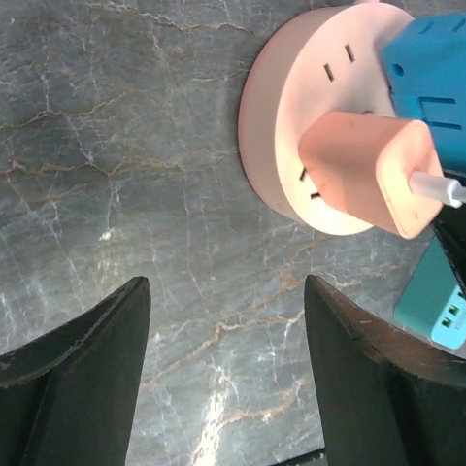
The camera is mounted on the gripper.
> Would the small blue block at (465, 58) need a longer hook than the blue plug at (434, 313) to pull it in to the camera?
no
> If a function returns true when its first argument is nearer the camera, does `check(the blue plug at (434, 313), the small blue block at (465, 58))` return true?
no
> When the small blue block at (465, 58) is dragged toward the photo's centre, which side of it leads, left or right?
left
